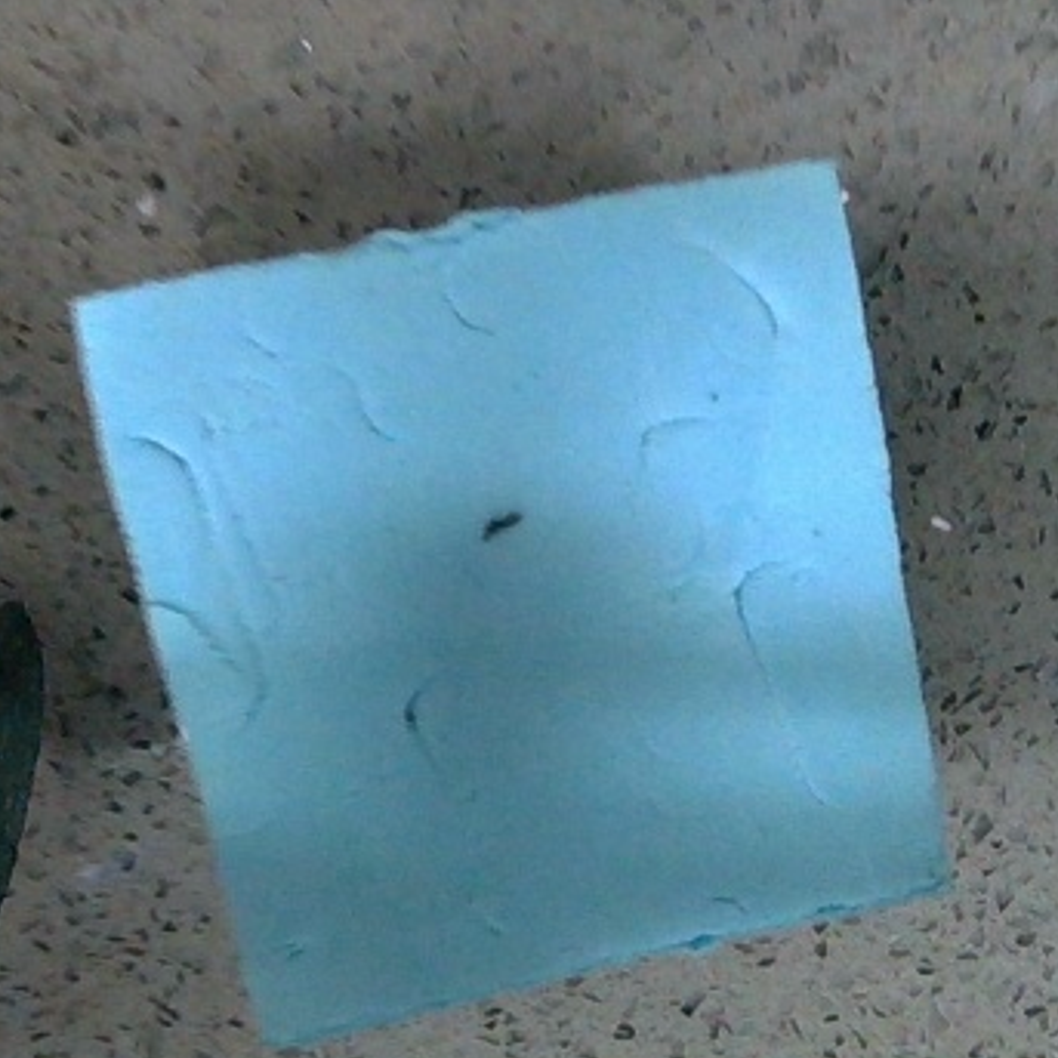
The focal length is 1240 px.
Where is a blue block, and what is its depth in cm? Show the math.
Position in the image: (513, 581)
Opposite edges: (450, 222), (608, 964)
Size in the image = √((608 − 450)² + (964 − 222)²) = 759 px
True size ≈ 5.8 cm
Depth = focal length × true size ÷ size in the image = 1240 × 5.8 ÷ 759 = 9.5 cm
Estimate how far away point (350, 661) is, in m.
0.092
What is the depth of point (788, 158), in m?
0.153
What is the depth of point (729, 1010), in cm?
15.9
